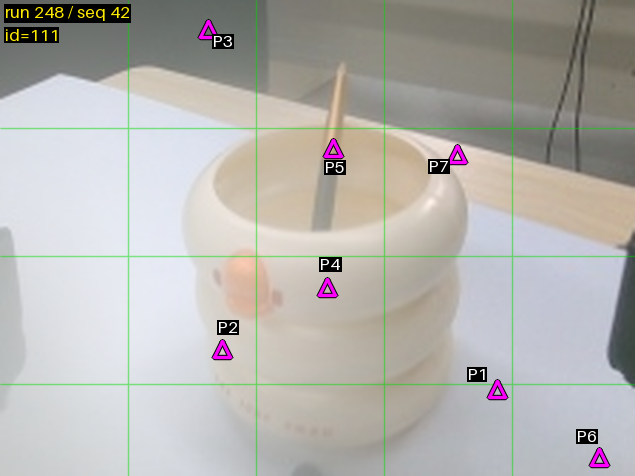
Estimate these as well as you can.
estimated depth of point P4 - 19.0 centimetres
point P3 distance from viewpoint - 120.5 centimetres
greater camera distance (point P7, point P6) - Point P7
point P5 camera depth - 23.8 centimetres
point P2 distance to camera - 23.7 centimetres
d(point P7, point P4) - 30.9 centimetres
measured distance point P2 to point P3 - 108.9 centimetres
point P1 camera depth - 26.5 centimetres
